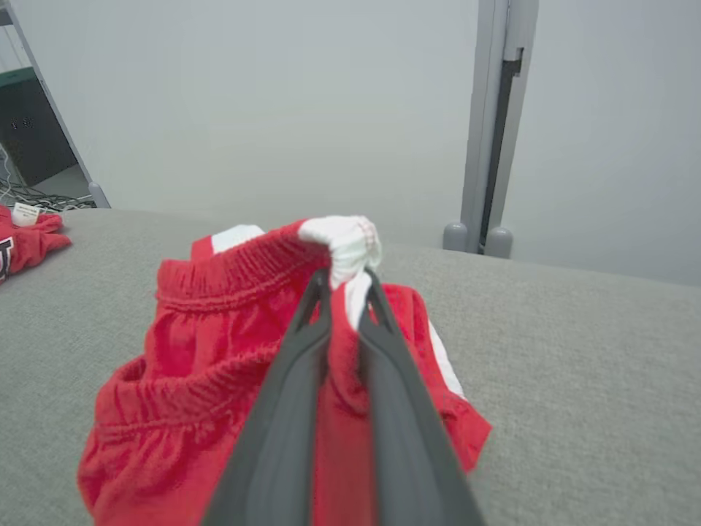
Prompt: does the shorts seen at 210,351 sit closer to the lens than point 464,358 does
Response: Yes

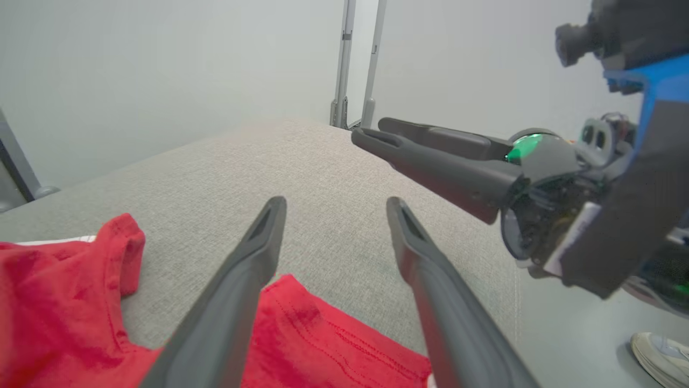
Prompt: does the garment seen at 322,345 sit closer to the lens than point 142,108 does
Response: Yes

